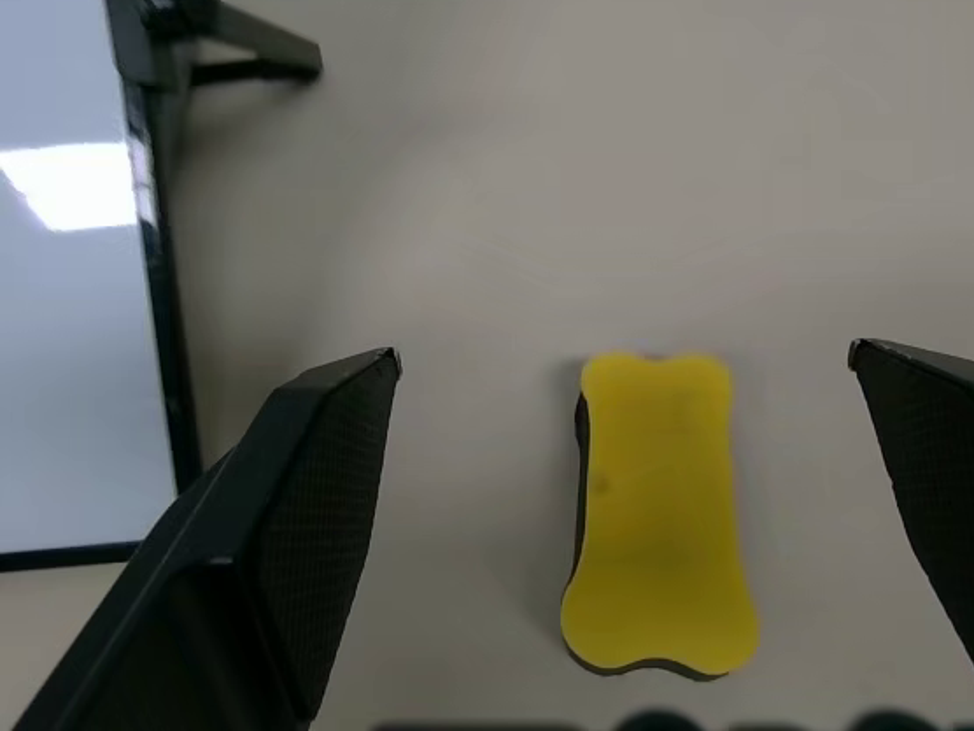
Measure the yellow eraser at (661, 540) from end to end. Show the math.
Real size ~ 6.9 cm
Endpoints: (659, 667), (666, 359)
Apparent size = sqrt((666 - 659)**2 + (667 - 359)**2) = 308 px
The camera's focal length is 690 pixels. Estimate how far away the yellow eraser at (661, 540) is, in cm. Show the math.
Distance from the camera = focal length * real size / apparent size = 690 * 6.9 / 308 = 15.5 cm
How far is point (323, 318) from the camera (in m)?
0.190
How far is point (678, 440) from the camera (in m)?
0.162
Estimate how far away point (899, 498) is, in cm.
9.1
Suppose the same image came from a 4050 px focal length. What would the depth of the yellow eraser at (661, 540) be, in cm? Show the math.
Distance from the camera = focal length * real size / apparent size = 4050 * 6.9 / 308 = 90.7 cm
